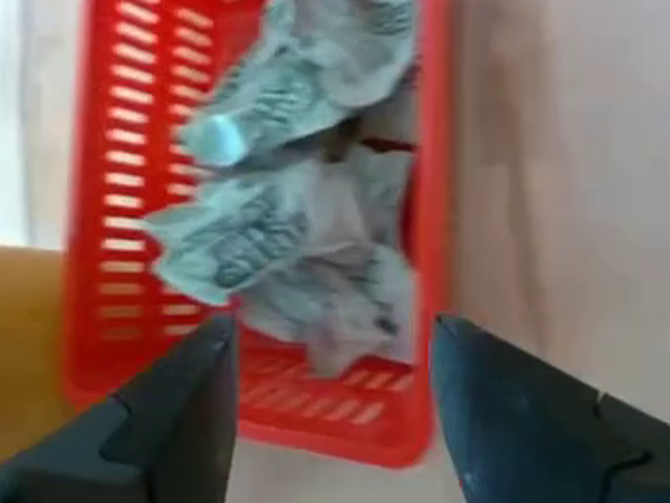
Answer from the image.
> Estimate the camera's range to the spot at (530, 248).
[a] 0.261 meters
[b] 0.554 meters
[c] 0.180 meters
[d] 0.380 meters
c
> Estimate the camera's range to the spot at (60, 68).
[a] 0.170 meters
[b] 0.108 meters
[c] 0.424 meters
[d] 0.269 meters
d
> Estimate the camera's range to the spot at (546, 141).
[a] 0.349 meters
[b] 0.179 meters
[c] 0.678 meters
b
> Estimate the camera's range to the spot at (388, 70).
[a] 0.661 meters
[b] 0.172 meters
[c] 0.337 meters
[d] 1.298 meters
b
